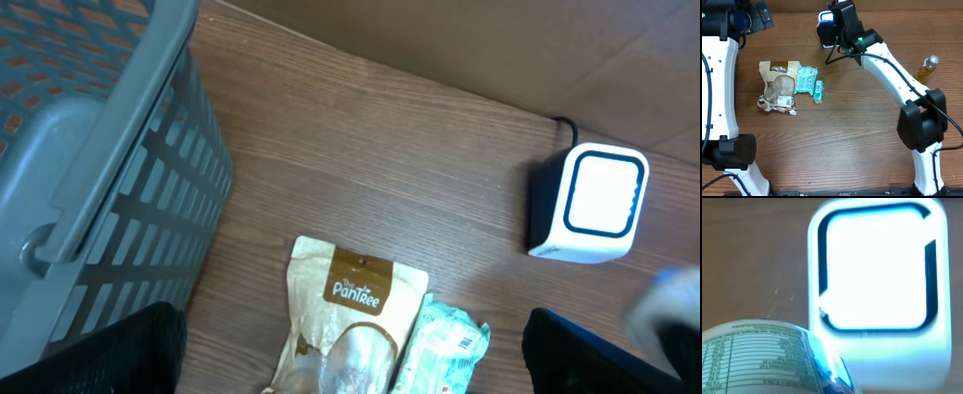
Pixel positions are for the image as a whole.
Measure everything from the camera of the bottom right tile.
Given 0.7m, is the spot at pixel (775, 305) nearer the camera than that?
yes
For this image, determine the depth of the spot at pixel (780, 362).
approximately 0.09m
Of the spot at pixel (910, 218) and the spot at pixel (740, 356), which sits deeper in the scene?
the spot at pixel (910, 218)
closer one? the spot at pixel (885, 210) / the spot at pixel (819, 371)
the spot at pixel (819, 371)
